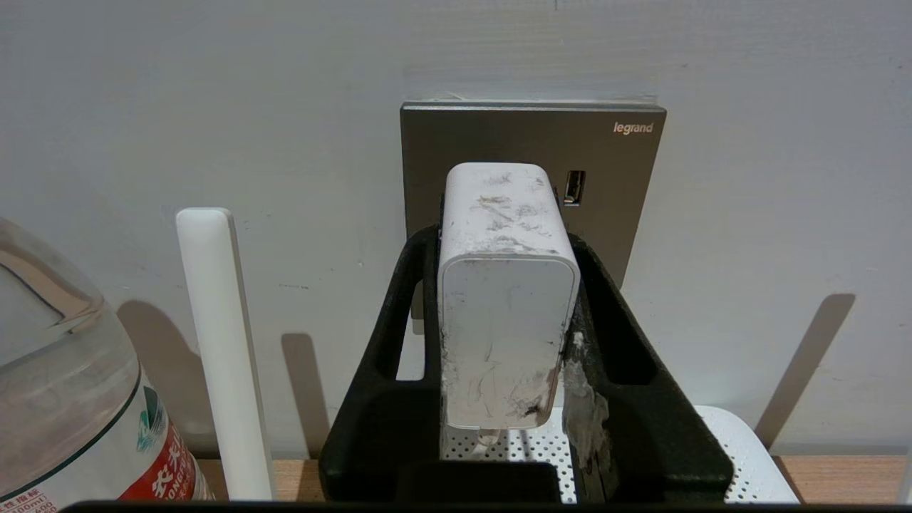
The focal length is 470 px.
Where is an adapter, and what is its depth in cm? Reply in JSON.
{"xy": [506, 313], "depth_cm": 10.5}
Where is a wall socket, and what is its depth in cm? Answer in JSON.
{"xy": [531, 142], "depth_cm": 14.9}
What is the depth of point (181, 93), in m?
0.150
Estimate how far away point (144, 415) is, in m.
0.141
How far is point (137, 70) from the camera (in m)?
0.146
